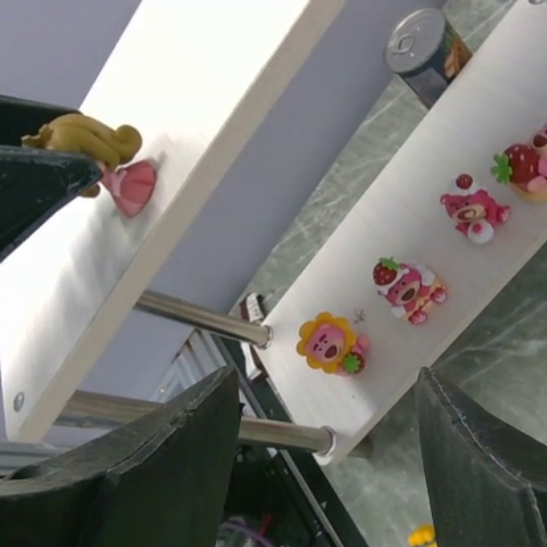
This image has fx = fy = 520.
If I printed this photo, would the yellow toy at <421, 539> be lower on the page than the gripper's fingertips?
yep
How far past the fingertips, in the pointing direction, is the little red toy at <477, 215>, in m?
roughly 0.27 metres
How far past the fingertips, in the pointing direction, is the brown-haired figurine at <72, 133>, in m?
roughly 0.14 metres
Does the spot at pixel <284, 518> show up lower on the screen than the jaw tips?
yep
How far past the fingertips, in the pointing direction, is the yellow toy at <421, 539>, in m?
roughly 0.06 metres
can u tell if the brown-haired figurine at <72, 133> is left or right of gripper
left
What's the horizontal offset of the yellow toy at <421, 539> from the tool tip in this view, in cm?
7 centimetres right
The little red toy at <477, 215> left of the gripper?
nope
